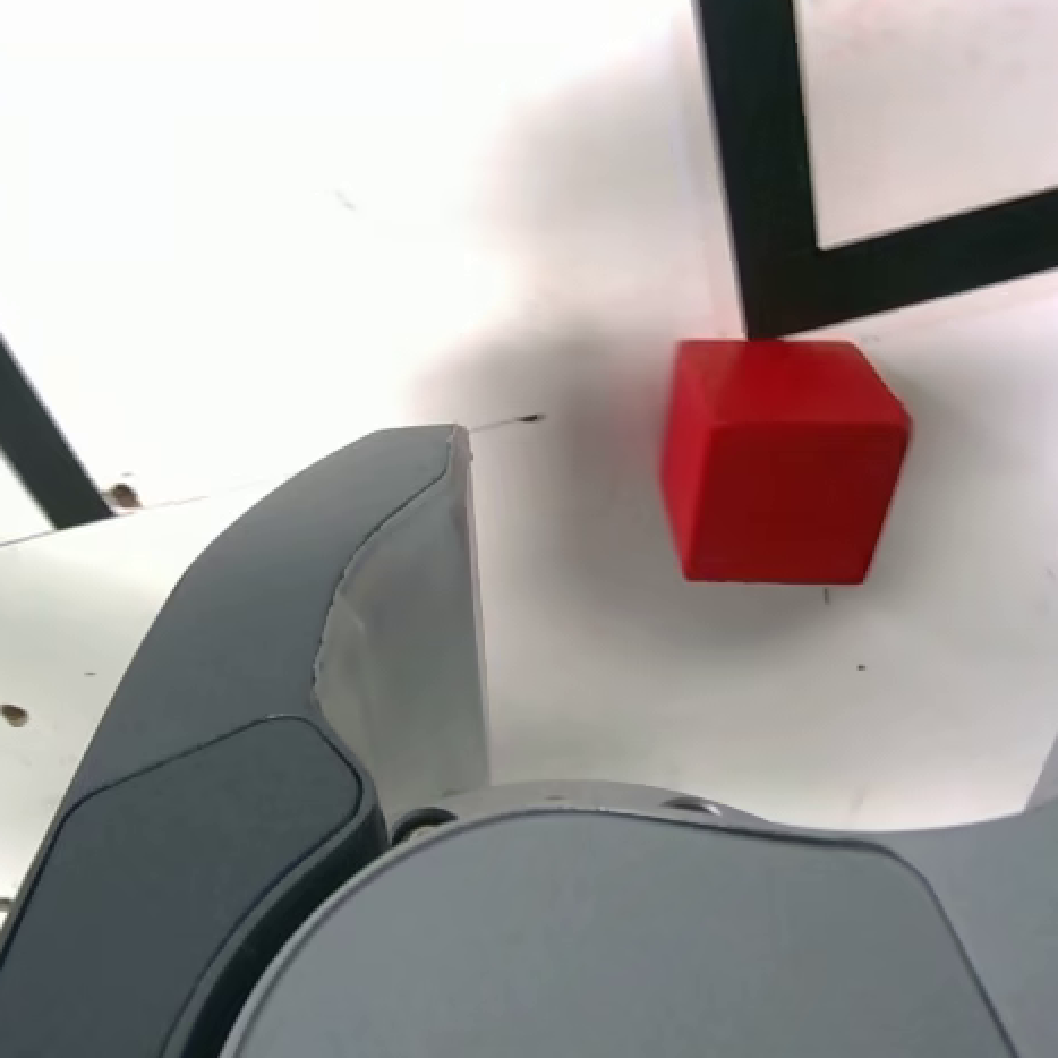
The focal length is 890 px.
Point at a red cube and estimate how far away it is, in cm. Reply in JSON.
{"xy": [785, 429], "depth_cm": 16.8}
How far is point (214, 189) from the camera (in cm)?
19.1
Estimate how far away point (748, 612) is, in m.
0.246
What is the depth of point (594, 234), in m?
0.191
